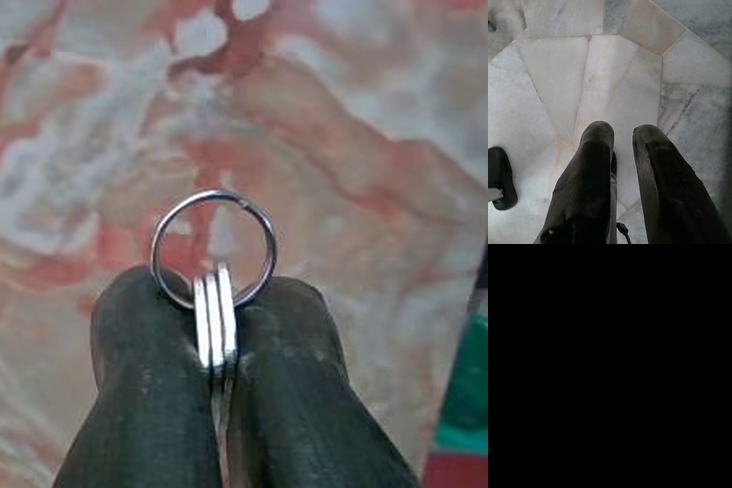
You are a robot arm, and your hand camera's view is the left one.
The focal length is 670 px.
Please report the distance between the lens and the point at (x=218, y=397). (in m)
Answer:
The depth is 0.086 meters.
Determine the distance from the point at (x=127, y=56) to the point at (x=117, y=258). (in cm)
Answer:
I'd say 12.5 centimeters.
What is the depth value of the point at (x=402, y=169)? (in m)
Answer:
Roughly 0.380 meters.
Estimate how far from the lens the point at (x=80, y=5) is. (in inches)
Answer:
Estimated at 13.3 inches.
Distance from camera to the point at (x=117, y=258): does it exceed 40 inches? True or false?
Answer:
False.
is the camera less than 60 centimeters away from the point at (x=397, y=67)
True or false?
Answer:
True.
